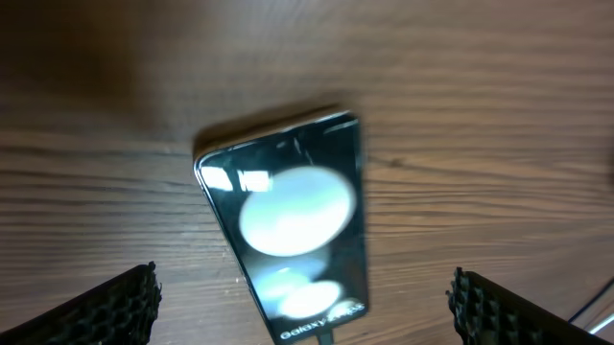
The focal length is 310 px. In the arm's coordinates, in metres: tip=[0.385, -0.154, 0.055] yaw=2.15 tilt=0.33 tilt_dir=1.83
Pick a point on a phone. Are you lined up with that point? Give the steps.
Phone: at (280, 173)
Where the gripper would land: (268, 187)
Error right in the picture ≈ 0.005 m
Error up in the picture ≈ 0.006 m
Picture right, in the arm's axes = (cos(yaw), sin(yaw)) = (cos(2.15), sin(2.15)) = (-0.547, 0.837)
Picture up, in the arm's axes = (-sin(yaw), cos(yaw)) = (-0.837, -0.547)
Move = error right × picture right + error up × picture up = 0.005 × (-0.547, 0.837) + 0.006 × (-0.837, -0.547) = (-0.008, 0.001) m
Goal = tip + move = (0.385, -0.154) + (-0.008, 0.001) = (0.377, -0.153) m
Length of the move = √((-0.008)² + 0.001²) = 0.008 m
Lined up (within 0.02 m)? 0.008 < 0.02, so yes
